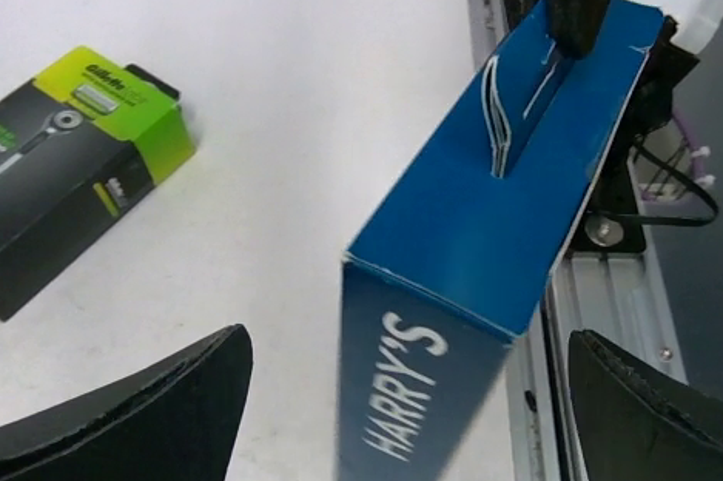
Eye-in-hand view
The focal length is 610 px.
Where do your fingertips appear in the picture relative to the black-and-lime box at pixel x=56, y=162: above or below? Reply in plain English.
In the picture, the fingertips are below the black-and-lime box at pixel x=56, y=162.

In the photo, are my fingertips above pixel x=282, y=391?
Yes.

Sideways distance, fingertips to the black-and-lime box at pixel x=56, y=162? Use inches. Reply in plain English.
For the fingers to line up with the black-and-lime box, the hand should shift 9.6 in left.

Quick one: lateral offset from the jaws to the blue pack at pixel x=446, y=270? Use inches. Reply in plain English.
The left-right offset of the blue pack with respect to the end effector is 0.3 in right.

